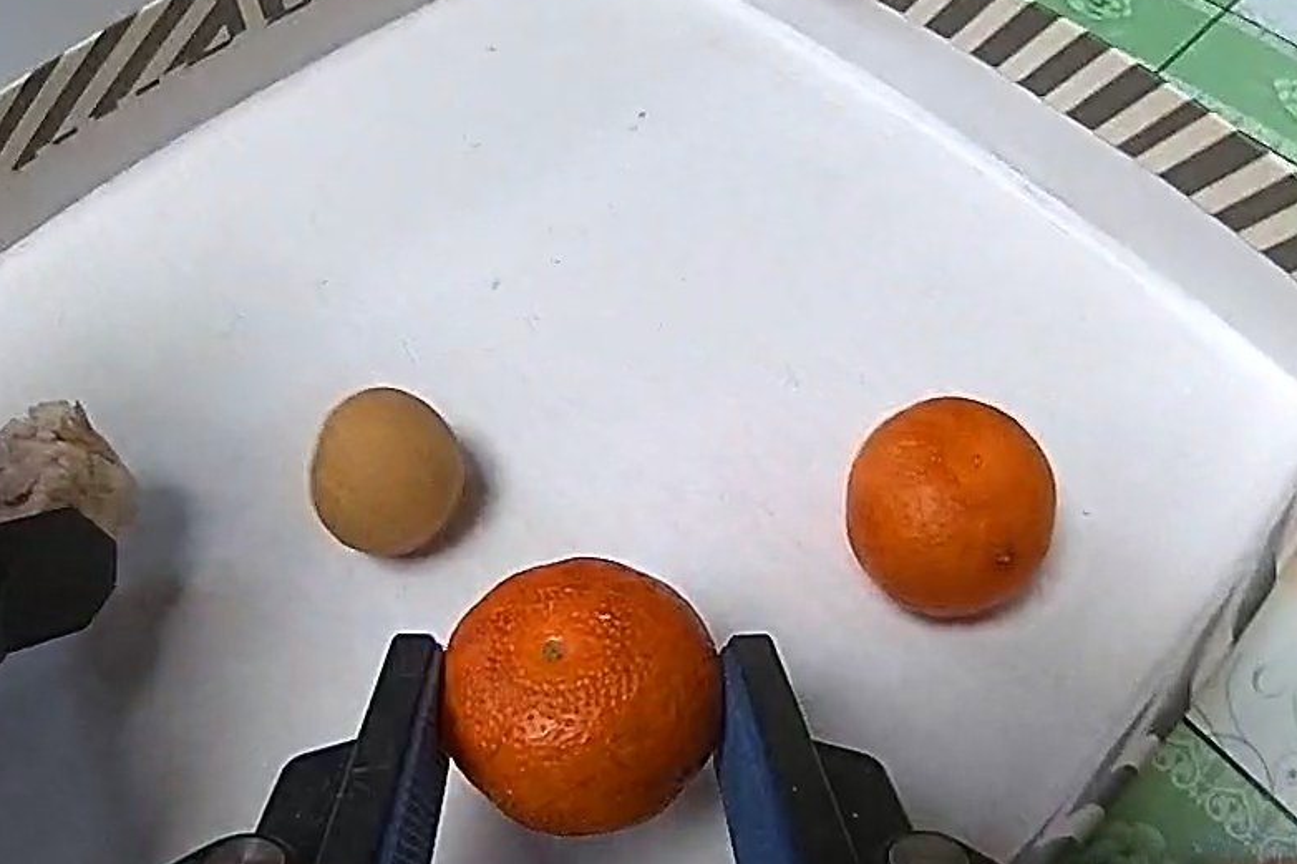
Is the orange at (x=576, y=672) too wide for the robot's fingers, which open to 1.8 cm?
yes
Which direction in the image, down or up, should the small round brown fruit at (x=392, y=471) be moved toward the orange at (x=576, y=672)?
down
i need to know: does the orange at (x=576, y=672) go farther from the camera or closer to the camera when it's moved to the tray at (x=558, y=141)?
farther
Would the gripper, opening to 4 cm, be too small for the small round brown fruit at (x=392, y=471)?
no
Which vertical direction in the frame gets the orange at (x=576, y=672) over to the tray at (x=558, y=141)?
up
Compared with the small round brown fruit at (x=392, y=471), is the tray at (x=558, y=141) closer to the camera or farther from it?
farther
